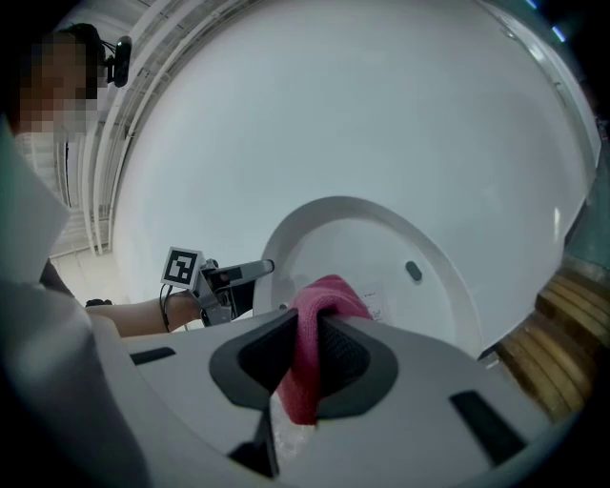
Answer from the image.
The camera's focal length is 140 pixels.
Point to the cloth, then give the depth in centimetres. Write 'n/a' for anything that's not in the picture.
(310, 335), 9.0 cm
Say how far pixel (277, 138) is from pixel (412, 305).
55.2 cm
